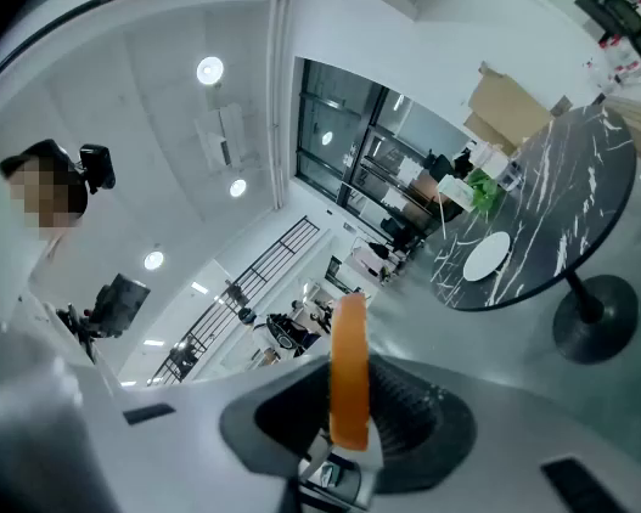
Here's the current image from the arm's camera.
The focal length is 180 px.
Which of the spot at pixel [389, 246] and the spot at pixel [443, 113] is at the greater distance from the camera? Answer in JSON.
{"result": "spot at pixel [389, 246]"}
Report the depth value at the spot at pixel [303, 288]. In metres, please. Answer in JSON.
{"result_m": 5.49}
I'd like the distance from the camera to the spot at pixel [411, 199]. In metres, please. Answer in JSON.
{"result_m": 3.80}
Looking at this photo, would you say the spot at pixel [488, 235] is nearer to the camera than the spot at pixel [325, 178]? Answer in JSON.
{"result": true}
